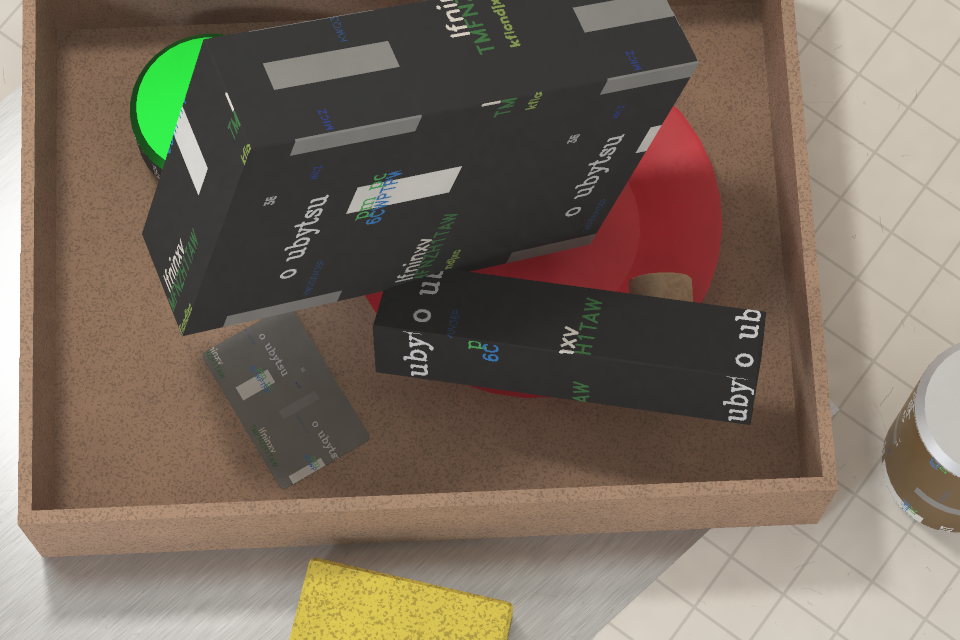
The card at (286, 397) lies at a distance from the box at (403, 147) of about 0.23 m.
In the real scene, point (387, 428) and point (313, 58) are separated by 0.27 m, point to point.
Comparing point (229, 419) and the box at (403, 147), the more distant object is point (229, 419).
Along the camera's viewing axis, point (201, 451) is 1.32 m out.
Between point (313, 58) and the card at (286, 397), the one closer to the camera is point (313, 58).
Straight-line distance, point (229, 419) to point (444, 431): 0.11 m.
